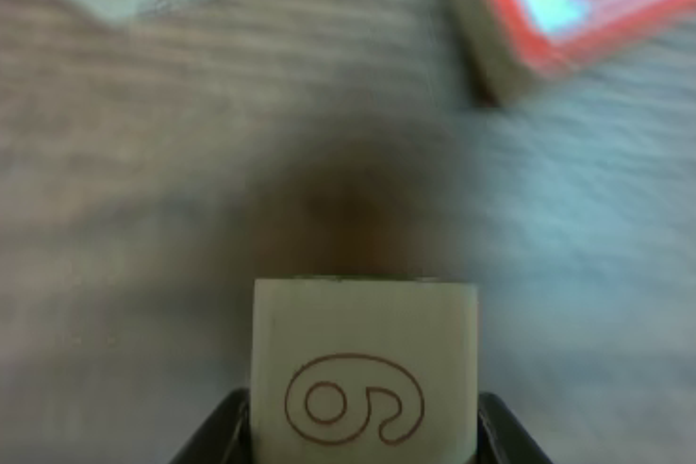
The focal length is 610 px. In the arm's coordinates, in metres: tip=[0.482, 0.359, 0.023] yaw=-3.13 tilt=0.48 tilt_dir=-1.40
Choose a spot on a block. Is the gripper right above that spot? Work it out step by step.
Block: at (363, 406)
Spot straight below the gripper: (359, 427)
Error right in the image ≈ 0.002 m
Error up in the image ≈ 0.008 m
Image right, in the arm's axes = (cos(yaw), sin(yaw)) = (cos(-3.13), sin(-3.13)) = (-1.000, -0.012)
Image up, in the arm's axes = (-sin(yaw), cos(yaw)) = (0.012, -1.000)
Move = error right × image right + error up × image up = 0.002 × (-1.000, -0.012) + 0.008 × (0.012, -1.000) = (-0.002, -0.008) m
Goal = tip + move = (0.482, 0.359) + (-0.002, -0.008) = (0.480, 0.351) m
Distance to move = √((-0.002)² + (-0.008)²) = 0.008 m
Lined up (within 0.02 m)? 0.008 < 0.02, so yes
